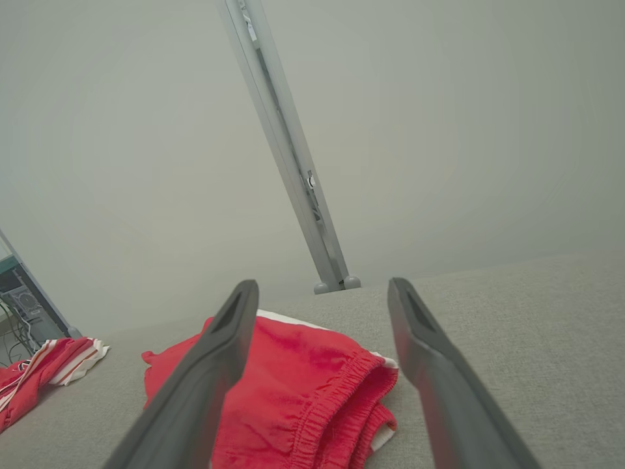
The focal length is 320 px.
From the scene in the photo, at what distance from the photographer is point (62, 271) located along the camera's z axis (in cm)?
96.8

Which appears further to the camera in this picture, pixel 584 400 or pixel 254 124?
pixel 254 124

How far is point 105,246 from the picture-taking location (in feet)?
2.888

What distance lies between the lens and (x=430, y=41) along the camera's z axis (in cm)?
53.6

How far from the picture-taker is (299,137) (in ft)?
2.133

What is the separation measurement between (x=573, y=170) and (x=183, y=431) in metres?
0.691

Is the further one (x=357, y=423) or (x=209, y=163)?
(x=209, y=163)

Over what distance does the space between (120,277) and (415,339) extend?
101.5 cm

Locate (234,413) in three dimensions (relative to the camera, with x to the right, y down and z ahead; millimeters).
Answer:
(-52, 119, 205)

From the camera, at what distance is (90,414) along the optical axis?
34.3 cm

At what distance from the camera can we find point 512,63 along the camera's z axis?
51.5 cm

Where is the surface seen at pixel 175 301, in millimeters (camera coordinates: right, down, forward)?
(-386, 188, 894)

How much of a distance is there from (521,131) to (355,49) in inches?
12.33

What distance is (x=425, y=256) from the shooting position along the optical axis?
66.8 centimetres

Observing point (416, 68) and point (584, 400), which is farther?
point (416, 68)

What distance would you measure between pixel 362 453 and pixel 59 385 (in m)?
0.471

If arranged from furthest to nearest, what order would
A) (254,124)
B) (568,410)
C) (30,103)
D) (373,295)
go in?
1. (30,103)
2. (254,124)
3. (373,295)
4. (568,410)

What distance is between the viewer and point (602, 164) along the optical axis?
1.722 ft

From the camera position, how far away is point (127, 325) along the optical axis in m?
0.987

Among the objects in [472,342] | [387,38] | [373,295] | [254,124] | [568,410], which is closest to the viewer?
[568,410]

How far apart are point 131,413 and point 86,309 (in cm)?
87.3

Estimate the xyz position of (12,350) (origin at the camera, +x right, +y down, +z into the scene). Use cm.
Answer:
(-146.5, 56.0, 149.7)

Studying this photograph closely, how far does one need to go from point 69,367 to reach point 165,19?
2.035ft
